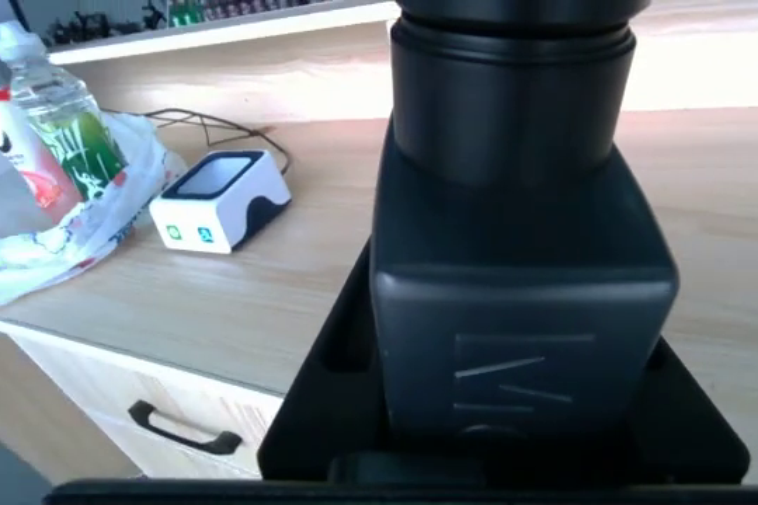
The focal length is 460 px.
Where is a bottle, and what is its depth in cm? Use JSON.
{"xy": [56, 103], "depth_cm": 48.2}
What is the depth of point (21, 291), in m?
0.459
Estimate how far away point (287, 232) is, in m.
0.487
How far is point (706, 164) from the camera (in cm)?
45.7
